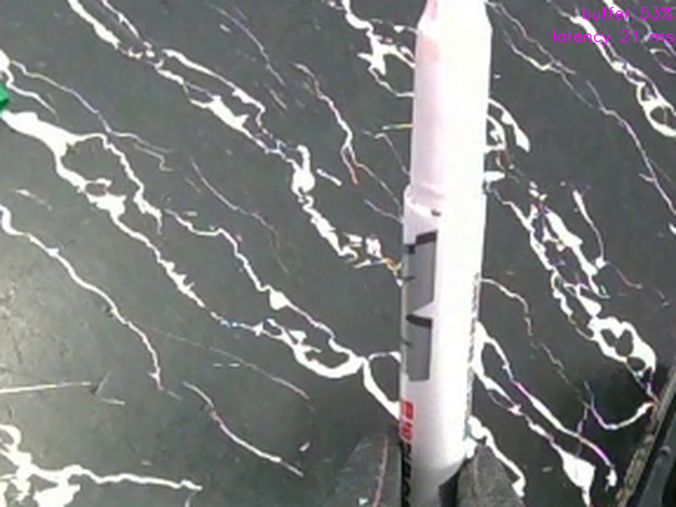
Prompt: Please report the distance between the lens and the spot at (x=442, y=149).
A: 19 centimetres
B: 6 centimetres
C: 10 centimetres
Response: C

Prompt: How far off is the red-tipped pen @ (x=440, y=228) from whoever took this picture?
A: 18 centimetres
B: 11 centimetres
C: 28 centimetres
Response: B

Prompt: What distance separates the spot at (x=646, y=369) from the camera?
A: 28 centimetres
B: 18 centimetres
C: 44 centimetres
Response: C

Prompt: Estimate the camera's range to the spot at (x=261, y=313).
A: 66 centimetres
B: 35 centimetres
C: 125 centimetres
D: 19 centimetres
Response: B

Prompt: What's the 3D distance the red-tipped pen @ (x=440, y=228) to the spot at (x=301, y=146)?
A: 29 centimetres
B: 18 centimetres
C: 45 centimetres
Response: A

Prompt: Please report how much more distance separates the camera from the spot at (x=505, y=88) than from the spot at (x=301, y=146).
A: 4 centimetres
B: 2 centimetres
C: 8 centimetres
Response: C

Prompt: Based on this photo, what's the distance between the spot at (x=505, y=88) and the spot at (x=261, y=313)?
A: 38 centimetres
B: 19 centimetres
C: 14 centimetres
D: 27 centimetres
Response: B

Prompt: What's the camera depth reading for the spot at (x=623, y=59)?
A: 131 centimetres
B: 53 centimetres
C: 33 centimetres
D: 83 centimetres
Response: B

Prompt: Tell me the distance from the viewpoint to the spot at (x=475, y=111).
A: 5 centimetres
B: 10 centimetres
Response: B

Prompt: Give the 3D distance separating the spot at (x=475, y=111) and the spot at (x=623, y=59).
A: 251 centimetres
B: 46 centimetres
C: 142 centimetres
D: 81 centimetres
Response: B

